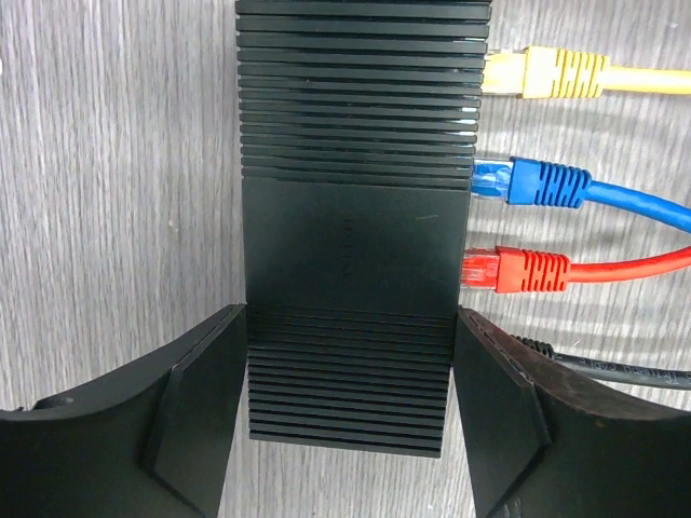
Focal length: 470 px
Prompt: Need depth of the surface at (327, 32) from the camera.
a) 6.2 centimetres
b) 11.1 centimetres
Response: b

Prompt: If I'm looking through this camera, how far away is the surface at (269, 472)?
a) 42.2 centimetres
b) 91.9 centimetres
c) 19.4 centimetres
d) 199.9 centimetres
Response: c

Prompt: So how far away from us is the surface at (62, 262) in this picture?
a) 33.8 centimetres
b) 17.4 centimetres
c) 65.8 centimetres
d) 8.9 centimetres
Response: b

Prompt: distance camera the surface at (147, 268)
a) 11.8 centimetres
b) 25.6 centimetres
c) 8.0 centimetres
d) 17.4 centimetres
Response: d

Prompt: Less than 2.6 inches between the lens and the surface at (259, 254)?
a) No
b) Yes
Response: a

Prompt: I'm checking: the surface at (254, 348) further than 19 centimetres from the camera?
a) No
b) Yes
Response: a

